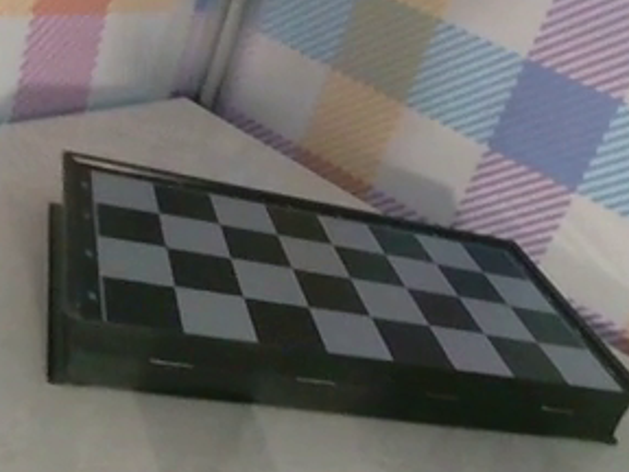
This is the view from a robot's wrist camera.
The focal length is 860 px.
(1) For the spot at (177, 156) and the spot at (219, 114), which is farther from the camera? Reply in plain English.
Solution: The spot at (219, 114) is farther.
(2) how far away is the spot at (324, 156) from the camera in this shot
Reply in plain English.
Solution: The spot at (324, 156) sits about 873 millimeters away.
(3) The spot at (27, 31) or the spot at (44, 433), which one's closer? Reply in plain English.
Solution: Pretty sure it's the spot at (44, 433).
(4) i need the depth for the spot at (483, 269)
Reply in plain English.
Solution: Depth: 627 millimeters.
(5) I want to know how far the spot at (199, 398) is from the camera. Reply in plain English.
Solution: Looks like 454 millimeters.
